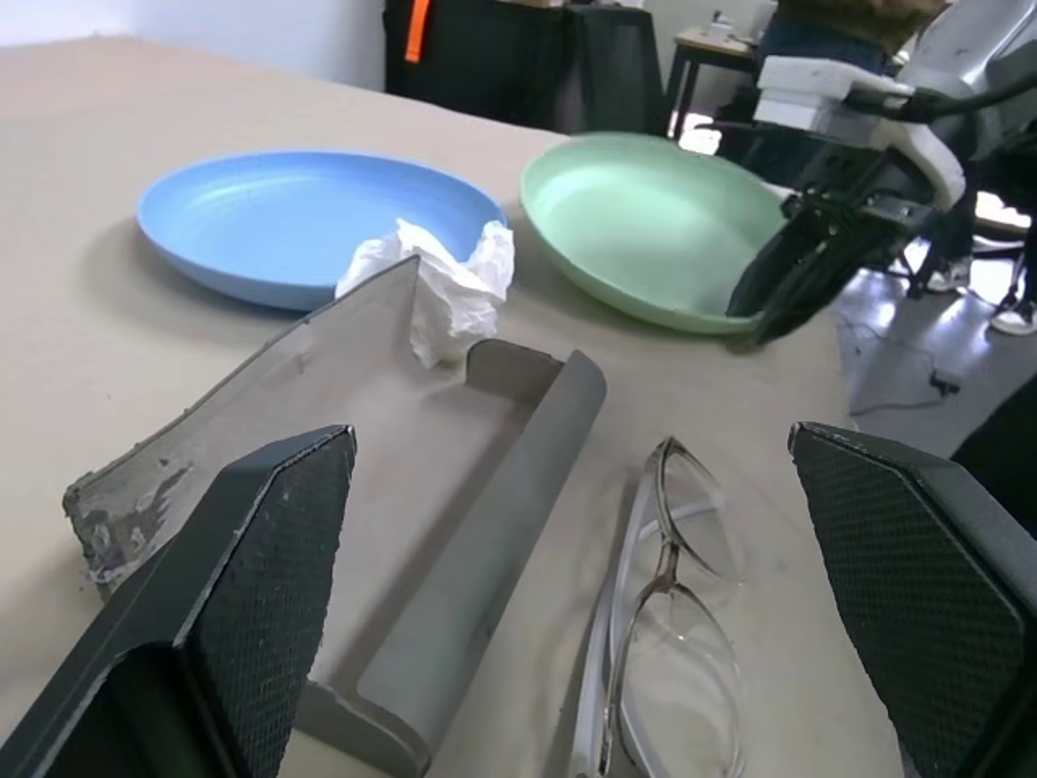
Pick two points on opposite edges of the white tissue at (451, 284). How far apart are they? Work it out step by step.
Physical size ≈ 6.0 cm
Opposite edges: (388, 235), (496, 320)
Size in pixels = √((496 - 388)² + (320 - 235)²) = 137 px
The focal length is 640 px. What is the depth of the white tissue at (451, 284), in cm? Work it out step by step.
Depth = focal length × physical size / size in pixels = 640 × 6.0 / 137 = 28.0 cm
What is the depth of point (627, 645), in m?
0.181
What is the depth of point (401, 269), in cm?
25.8
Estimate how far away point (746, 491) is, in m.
0.239
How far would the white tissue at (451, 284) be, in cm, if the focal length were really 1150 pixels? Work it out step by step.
Depth = focal length × physical size / size in pixels = 1150 × 6.0 / 137 = 50.4 cm
